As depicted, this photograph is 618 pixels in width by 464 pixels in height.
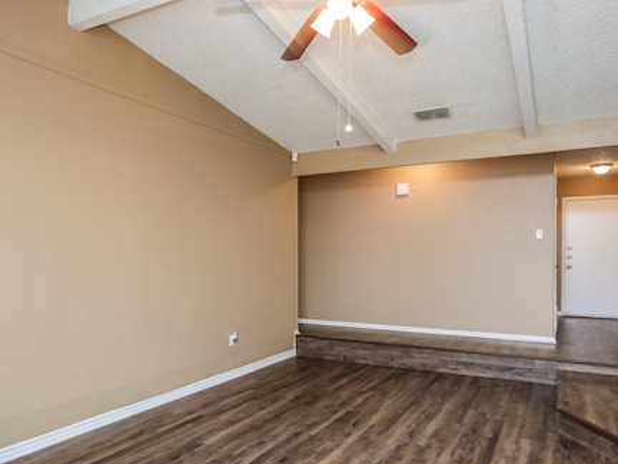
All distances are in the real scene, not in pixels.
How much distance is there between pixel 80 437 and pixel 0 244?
145cm

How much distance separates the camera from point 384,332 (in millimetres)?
5973

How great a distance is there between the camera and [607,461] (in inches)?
108

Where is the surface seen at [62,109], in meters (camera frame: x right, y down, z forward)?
(-1.72, -0.85, 3.28)

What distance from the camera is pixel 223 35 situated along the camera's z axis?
3589mm

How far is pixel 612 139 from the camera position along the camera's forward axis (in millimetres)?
4150

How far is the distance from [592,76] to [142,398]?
4477mm

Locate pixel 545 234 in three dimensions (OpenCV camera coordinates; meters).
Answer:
(2.76, 0.03, 5.23)

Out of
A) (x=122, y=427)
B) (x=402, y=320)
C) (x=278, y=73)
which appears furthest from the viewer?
(x=402, y=320)

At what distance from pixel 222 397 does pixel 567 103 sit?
4.05 m

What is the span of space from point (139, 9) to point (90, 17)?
0.43 meters

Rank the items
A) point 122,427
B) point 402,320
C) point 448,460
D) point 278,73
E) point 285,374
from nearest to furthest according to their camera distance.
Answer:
1. point 448,460
2. point 122,427
3. point 278,73
4. point 285,374
5. point 402,320

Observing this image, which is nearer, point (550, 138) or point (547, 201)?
point (550, 138)

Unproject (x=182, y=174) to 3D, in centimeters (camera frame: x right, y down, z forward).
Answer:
(-115, -52, 421)

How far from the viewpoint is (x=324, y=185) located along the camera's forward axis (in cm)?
667

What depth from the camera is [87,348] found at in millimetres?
3363

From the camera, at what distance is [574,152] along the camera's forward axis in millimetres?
5447

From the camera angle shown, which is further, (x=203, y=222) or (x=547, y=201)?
(x=547, y=201)

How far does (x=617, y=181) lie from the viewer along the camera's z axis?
7318 millimetres

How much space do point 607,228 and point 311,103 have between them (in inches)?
224

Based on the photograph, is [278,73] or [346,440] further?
[278,73]

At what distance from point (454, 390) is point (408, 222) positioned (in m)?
2.42

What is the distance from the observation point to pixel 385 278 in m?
6.15
